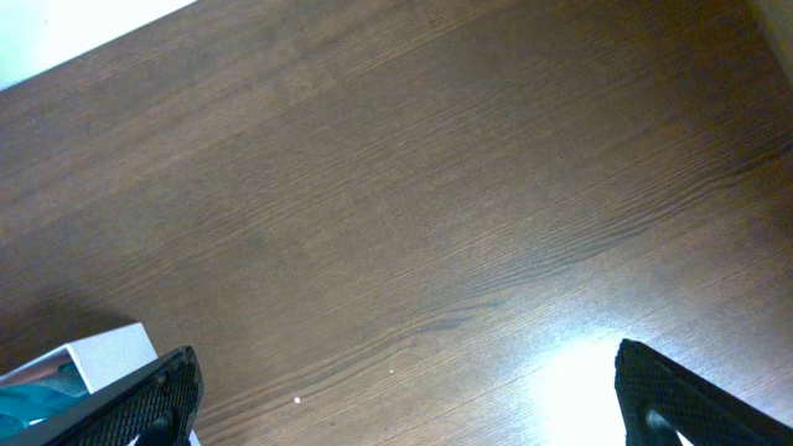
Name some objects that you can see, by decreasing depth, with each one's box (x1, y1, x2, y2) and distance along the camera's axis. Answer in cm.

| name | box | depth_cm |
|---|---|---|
| white box | [0, 323, 157, 394] | 33.4 |
| teal plastic item | [0, 362, 89, 439] | 30.2 |

